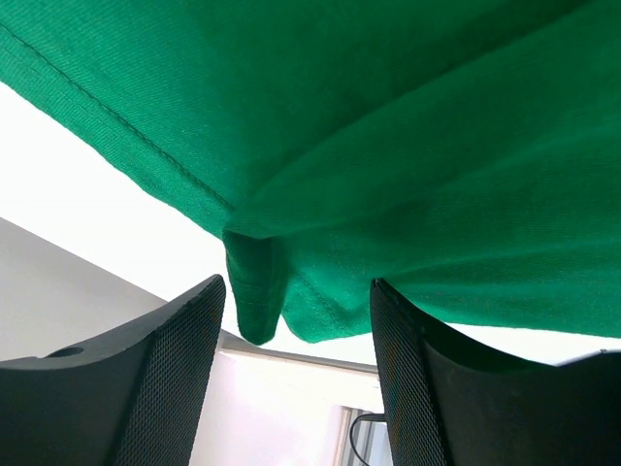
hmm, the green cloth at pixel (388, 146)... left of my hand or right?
right

